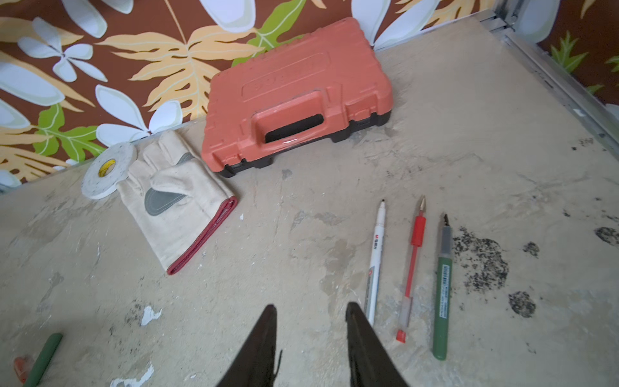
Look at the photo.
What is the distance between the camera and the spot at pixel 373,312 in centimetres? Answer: 20.5 cm
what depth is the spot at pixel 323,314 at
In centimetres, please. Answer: 22.4 cm
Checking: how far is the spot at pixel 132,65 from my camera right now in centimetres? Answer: 37.5 cm
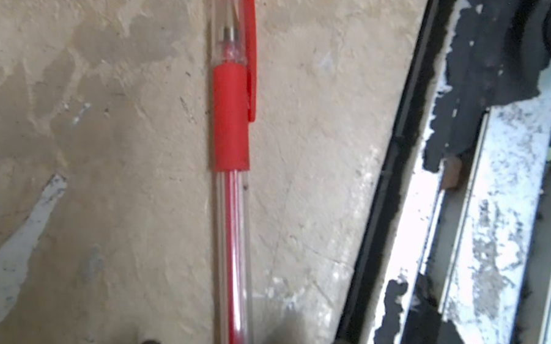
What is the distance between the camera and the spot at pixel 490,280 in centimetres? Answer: 12.9 cm
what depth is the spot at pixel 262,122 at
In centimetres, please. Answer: 12.6 cm
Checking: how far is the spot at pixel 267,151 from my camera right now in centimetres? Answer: 12.5 cm
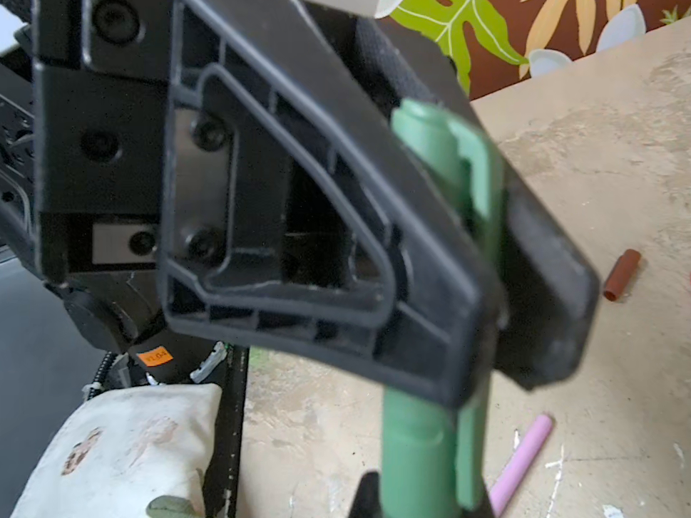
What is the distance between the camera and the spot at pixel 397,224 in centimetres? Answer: 6.0 cm
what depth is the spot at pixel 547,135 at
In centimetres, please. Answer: 47.8 cm
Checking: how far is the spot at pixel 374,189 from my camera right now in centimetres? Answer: 6.3 cm
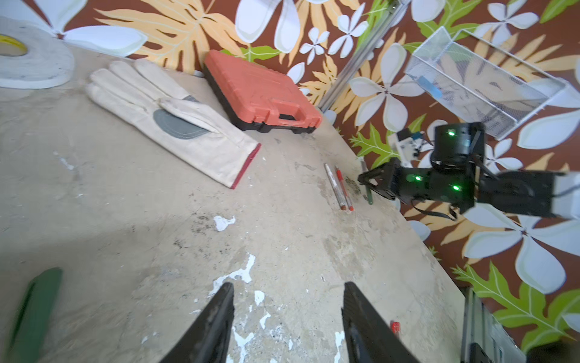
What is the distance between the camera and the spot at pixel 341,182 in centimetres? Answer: 51.1 cm
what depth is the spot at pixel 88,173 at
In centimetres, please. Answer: 21.6 cm
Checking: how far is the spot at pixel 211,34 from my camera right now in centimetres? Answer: 42.9 cm
